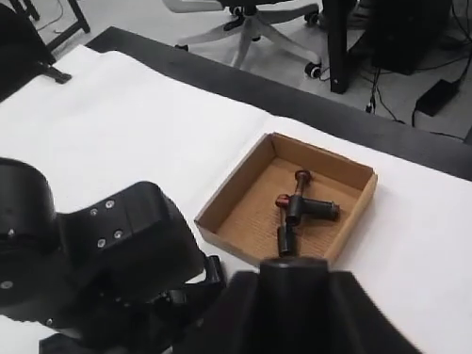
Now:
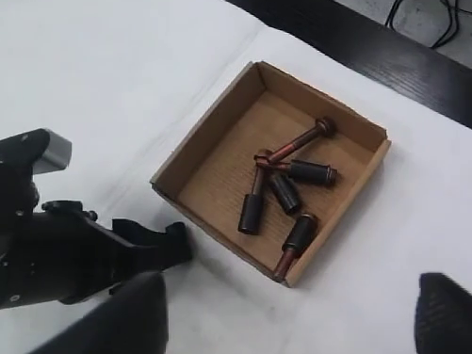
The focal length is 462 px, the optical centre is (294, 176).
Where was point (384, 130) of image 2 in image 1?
[371, 168]
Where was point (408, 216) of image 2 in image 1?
[399, 233]
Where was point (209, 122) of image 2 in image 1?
[237, 177]
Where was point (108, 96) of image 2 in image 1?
[150, 172]
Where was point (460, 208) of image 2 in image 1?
[438, 224]
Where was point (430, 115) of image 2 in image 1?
[404, 163]
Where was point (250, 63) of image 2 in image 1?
[264, 134]
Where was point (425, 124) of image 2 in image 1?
[401, 170]
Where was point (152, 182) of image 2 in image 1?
[195, 220]
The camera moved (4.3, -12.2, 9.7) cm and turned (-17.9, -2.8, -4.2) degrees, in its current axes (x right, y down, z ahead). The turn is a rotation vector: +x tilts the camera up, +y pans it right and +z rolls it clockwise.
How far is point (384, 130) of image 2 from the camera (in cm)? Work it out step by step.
Match in image 1: (371, 168)
Lens distortion: small
Without the rotation = (371, 168) rotated by (17.9, 2.8, 4.2) degrees = (405, 24)
Disparity in y = 24 − 130 = -106 px
Pixels from centre = 24 − 176 = -152 px
Depth = (focal length × move down − pixels from centre × move ahead) ÷ disparity = (462 × (-12.2) − (-152) × 9.7) ÷ (-106) = (-5636.4 − (-1474.4)) ÷ (-106) = -4162 ÷ (-106) = 39.3 cm
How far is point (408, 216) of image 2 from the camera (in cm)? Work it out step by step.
Match in image 1: (399, 233)
Lens distortion: small
Without the rotation = (399, 233) rotated by (17.9, 2.8, 4.2) degrees = (425, 96)
Disparity in y = 96 − 216 = -120 px
Pixels from centre = 96 − 176 = -80 px
Depth = (focal length × move down − pixels from centre × move ahead) ÷ disparity = (462 × (-12.2) − (-80) × 9.7) ÷ (-120) = (-5636.4 − (-776)) ÷ (-120) = -4860.4 ÷ (-120) = 40.5 cm
